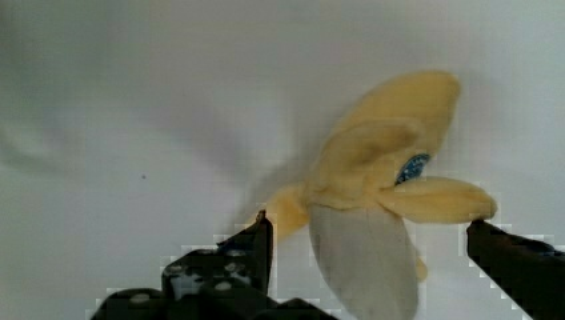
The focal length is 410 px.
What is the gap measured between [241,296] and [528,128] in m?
0.161

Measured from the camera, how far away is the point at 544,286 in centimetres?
12.3

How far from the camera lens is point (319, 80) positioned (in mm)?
191

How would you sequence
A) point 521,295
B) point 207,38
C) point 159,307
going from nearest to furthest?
1. point 159,307
2. point 521,295
3. point 207,38

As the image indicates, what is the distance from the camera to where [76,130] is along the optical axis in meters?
0.189

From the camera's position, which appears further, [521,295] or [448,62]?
[448,62]

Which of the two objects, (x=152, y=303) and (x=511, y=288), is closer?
(x=152, y=303)

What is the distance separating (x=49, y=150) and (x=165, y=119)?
54 millimetres

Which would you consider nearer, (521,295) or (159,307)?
(159,307)

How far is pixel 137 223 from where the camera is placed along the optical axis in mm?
186

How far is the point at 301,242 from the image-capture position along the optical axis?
0.198m

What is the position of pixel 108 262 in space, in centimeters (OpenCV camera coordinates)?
(-8.0, 4.7, 18.3)

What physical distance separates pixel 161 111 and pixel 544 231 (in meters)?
0.184

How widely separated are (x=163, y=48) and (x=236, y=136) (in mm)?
52

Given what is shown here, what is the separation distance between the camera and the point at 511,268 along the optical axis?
141 mm

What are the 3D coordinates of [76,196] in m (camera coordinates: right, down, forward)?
(-0.096, 0.018, 0.186)

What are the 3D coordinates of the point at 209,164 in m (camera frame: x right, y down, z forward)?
(-0.037, 0.004, 0.191)

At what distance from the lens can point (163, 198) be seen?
0.618ft

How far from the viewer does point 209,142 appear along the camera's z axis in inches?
7.53

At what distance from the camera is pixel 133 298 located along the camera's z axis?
9.4 centimetres

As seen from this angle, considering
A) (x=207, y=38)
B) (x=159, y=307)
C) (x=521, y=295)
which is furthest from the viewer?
(x=207, y=38)

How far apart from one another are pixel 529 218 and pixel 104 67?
206 millimetres

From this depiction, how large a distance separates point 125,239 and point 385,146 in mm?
122
